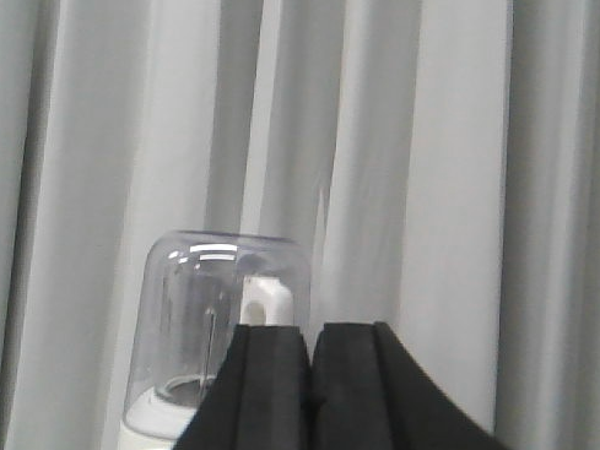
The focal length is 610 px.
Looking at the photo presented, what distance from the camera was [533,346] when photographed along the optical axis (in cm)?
80.8

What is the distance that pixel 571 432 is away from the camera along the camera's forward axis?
0.80 metres

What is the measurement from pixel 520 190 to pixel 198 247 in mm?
441

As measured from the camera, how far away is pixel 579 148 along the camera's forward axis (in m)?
0.79

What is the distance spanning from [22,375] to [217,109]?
16.63 inches

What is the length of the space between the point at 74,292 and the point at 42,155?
0.19 meters

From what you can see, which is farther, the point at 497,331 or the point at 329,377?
the point at 497,331

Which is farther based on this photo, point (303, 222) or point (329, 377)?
point (303, 222)

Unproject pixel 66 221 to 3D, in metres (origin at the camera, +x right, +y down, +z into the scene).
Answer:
(-0.302, -0.005, 0.802)

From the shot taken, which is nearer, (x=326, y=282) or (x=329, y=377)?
(x=329, y=377)

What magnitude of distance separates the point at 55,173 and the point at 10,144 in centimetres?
8.0

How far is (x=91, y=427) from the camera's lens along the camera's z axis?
81.2 centimetres

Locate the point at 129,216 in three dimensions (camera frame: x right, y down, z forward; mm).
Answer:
(-230, -12, 832)

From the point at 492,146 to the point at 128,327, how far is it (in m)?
0.53

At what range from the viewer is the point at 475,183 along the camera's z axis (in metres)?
0.81

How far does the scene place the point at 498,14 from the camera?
786 mm

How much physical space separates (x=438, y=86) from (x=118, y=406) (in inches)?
23.26

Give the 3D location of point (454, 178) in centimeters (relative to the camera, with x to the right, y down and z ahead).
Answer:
(20.8, -6.3, 81.7)

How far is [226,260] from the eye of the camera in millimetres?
667

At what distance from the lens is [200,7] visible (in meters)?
0.81

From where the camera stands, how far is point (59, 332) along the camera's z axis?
80.1cm
